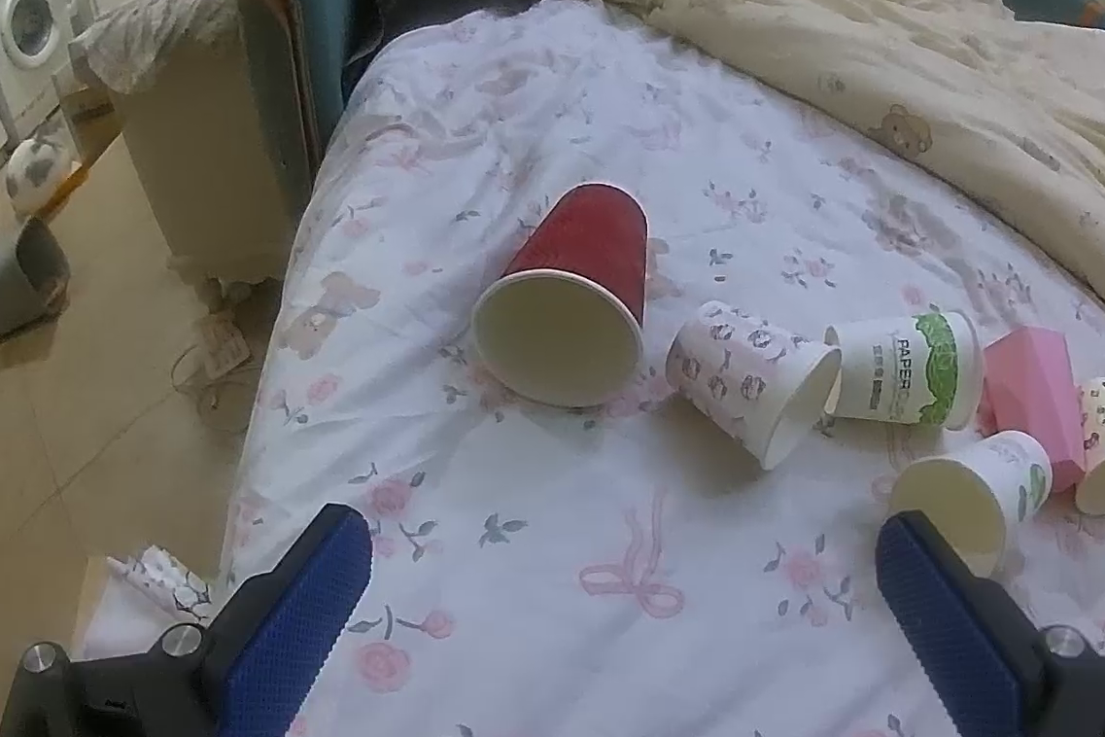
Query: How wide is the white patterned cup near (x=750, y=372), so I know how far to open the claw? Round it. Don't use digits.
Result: six centimetres
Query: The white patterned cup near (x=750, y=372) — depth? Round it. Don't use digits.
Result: twenty-seven centimetres
